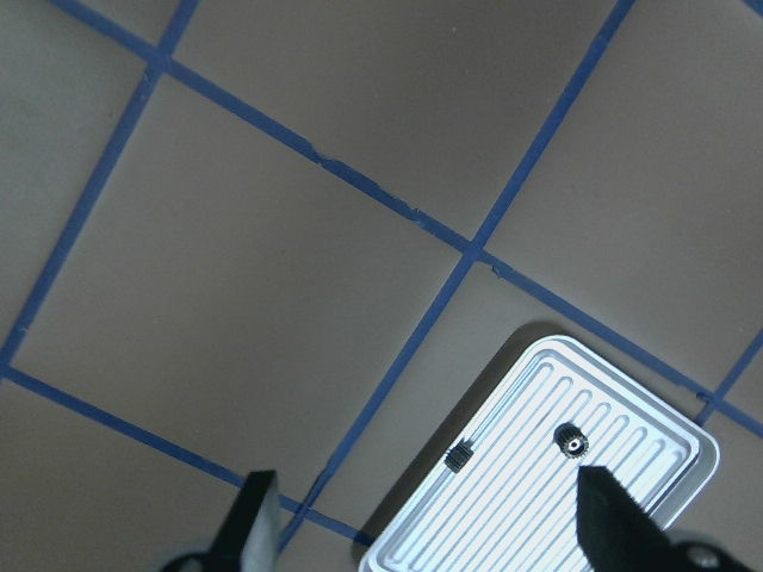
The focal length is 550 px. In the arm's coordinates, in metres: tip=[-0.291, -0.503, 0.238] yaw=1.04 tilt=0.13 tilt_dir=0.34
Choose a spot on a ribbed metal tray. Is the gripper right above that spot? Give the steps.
Ribbed metal tray: pixel (496, 515)
Where the gripper would land: (367, 305)
Error right in the image ≈ 0.097 m
Error up in the image ≈ -0.176 m
Image right, in the arm's axes = (cos(yaw), sin(yaw)) = (cos(1.04), sin(1.04)) = (0.506, 0.862)
Image up, in the arm's axes = (-sin(yaw), cos(yaw)) = (-0.862, 0.506)
Move = error right * image right + error up * image up = 0.097 * (0.506, 0.862) + (-0.176) * (-0.862, 0.506) = (0.201, -0.005) m
New position = tip + move = (-0.291, -0.503) + (0.201, -0.005) = (-0.090, -0.508) m
Length of the move = sqrt(0.201^2 + (-0.005)^2) = 0.201 m
Lined up (within 0.02 m)? 0.201 >= 0.02, so no
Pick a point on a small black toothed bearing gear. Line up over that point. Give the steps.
Small black toothed bearing gear: pixel (570, 440)
Where the gripper would land: (367, 305)
Error right in the image ≈ 0.150 m
Error up in the image ≈ -0.110 m
Image right, in the arm's axes = (cos(yaw), sin(yaw)) = (cos(1.04), sin(1.04)) = (0.506, 0.862)
Image up, in the arm's axes = (-sin(yaw), cos(yaw)) = (-0.862, 0.506)
Move = error right * image right + error up * image up = 0.150 * (0.506, 0.862) + (-0.110) * (-0.862, 0.506) = (0.171, 0.074) m
New position = tip + move = (-0.291, -0.503) + (0.171, 0.074) = (-0.120, -0.429) m
Length of the move = sqrt(0.171^2 + 0.074^2) = 0.186 m
Lined up before moving (within 0.02 m)? 0.186 >= 0.02, so no
